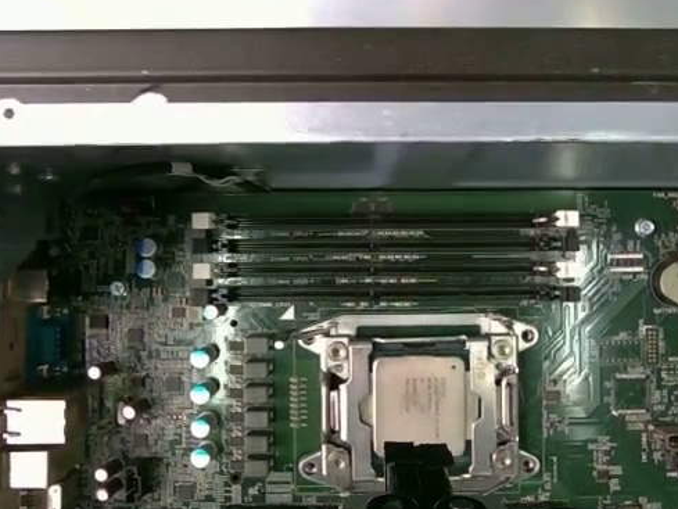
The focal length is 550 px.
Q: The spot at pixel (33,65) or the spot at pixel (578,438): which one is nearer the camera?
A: spot at pixel (33,65)
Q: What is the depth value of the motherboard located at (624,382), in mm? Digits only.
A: 231
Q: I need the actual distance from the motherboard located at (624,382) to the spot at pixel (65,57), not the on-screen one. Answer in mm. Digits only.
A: 236
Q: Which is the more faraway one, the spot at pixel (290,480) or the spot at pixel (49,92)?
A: spot at pixel (290,480)
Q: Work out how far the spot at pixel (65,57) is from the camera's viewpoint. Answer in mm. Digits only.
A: 90
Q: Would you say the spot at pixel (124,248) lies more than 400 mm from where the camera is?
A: no
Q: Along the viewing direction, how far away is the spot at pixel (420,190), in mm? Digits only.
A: 231
